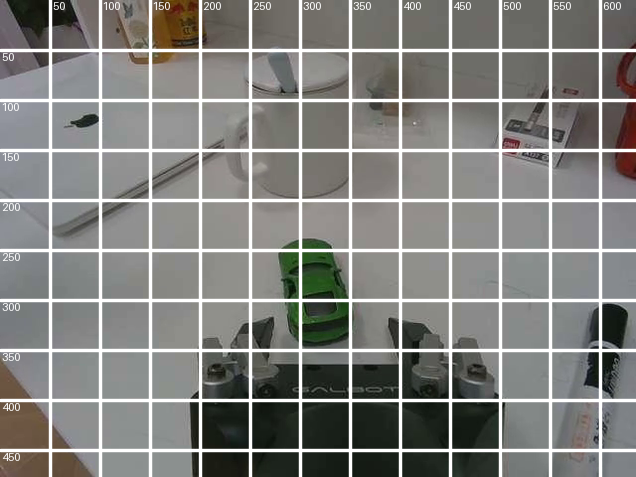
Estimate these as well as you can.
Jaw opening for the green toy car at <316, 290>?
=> The true width of the green toy car at <316, 290> is 37 mm.
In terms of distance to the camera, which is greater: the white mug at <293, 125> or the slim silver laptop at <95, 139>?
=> Of the white mug at <293, 125> and the slim silver laptop at <95, 139>, the one sitting further away is the slim silver laptop.
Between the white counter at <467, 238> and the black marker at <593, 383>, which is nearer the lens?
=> Of the black marker at <593, 383> and the white counter at <467, 238>, the camera is closer to the black marker.
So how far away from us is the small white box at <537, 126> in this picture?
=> From the lens, the small white box at <537, 126> is about 374 mm away.
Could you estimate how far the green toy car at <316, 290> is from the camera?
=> The distance from the camera to the green toy car at <316, 290> is 226 mm.
